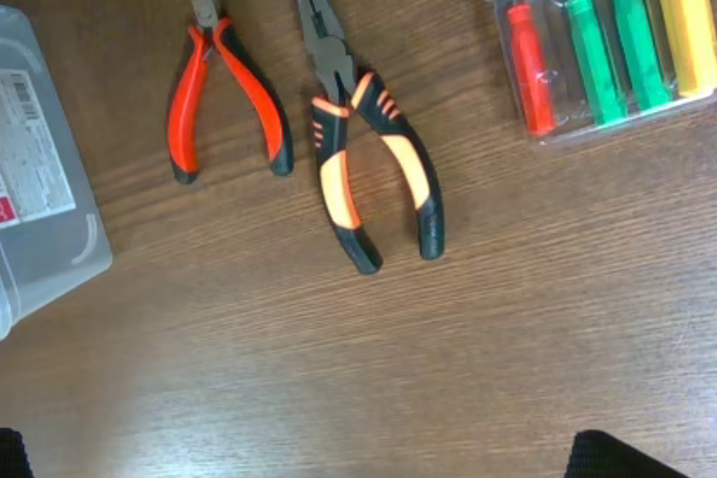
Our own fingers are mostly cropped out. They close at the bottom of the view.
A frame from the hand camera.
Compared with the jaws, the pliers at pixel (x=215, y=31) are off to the left.
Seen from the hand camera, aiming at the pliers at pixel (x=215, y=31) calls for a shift up.
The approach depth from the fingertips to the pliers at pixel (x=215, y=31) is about 22.8cm.
